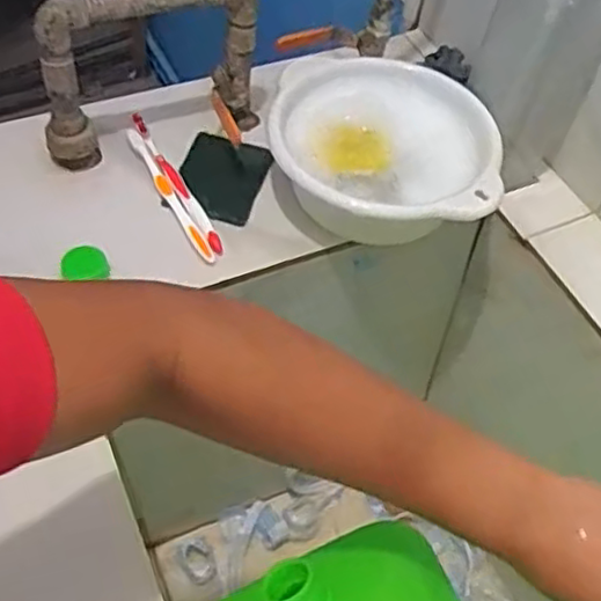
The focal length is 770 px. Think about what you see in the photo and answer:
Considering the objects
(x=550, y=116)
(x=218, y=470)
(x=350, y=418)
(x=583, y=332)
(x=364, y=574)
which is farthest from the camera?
(x=218, y=470)

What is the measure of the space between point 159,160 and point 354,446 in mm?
432

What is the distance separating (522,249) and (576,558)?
40.7cm

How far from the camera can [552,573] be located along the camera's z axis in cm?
40.7

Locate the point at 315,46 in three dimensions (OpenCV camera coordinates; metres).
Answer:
(0.016, -0.265, 0.785)

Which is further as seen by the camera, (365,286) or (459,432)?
(365,286)

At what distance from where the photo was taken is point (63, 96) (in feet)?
2.177

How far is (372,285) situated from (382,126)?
0.512ft

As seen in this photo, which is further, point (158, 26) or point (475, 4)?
point (158, 26)

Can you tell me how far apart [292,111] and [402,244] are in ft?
0.532

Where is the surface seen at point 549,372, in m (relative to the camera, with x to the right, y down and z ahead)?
(0.256, 0.073, 0.805)

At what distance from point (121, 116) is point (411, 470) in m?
0.507

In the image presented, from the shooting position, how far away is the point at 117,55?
2.020 metres

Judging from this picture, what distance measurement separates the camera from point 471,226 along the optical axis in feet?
2.409

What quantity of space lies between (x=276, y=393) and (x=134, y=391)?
0.065m

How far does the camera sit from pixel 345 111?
28.32 inches

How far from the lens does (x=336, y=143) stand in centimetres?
69.7

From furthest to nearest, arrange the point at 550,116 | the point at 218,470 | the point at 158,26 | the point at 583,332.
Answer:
the point at 158,26 → the point at 218,470 → the point at 583,332 → the point at 550,116

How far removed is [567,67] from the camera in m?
0.659

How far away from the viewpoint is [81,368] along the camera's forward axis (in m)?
0.325

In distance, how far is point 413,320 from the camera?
81.0cm

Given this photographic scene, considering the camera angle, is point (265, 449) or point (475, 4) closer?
point (265, 449)

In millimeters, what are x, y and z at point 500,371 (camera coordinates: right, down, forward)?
(211, 73, 824)
